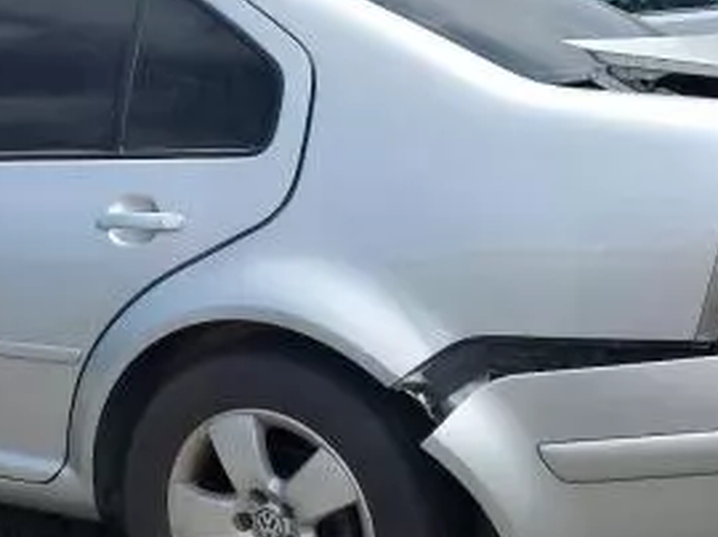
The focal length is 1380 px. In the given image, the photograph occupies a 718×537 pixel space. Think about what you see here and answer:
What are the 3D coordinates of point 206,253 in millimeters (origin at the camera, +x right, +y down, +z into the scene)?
(-305, -29, 2736)

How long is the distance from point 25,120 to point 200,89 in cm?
46

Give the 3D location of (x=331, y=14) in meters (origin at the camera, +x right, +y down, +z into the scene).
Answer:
(-0.06, -0.51, 2.79)

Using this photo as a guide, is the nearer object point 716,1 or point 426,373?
point 426,373

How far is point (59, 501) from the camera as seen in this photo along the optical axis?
303 centimetres

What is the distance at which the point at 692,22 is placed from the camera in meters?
5.49

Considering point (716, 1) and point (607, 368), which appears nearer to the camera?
point (607, 368)

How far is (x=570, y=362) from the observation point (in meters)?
2.52

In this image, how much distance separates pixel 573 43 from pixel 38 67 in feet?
3.90

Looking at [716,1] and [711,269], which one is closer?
[711,269]

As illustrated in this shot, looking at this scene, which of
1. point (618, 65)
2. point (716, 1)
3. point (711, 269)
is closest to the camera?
point (711, 269)

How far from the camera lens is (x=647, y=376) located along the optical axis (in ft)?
8.13

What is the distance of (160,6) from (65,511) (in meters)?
1.15

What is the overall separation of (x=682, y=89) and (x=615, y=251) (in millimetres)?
706

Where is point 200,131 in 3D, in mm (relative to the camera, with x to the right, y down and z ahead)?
(-329, -286, 2847)

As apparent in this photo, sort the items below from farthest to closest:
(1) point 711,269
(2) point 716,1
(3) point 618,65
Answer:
(2) point 716,1 → (3) point 618,65 → (1) point 711,269

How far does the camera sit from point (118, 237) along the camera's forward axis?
2827 mm

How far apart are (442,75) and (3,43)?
1.12 metres

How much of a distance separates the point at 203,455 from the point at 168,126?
0.69 meters

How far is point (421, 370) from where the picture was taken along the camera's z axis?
254 centimetres

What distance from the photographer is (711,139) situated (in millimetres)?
2507

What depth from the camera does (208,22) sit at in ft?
9.53

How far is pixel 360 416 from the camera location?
2597 mm
